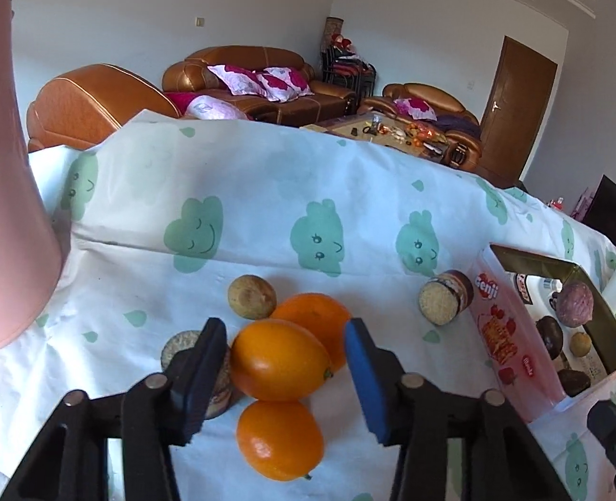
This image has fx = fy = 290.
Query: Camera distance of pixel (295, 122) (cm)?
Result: about 225.4 centimetres
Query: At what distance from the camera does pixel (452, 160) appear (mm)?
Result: about 2887 millimetres
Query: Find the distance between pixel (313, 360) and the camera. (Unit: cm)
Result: about 10.2 centimetres
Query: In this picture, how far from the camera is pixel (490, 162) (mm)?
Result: about 3582 millimetres
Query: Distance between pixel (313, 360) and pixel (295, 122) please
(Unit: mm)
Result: about 2422 millimetres
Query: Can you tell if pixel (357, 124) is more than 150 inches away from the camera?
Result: no
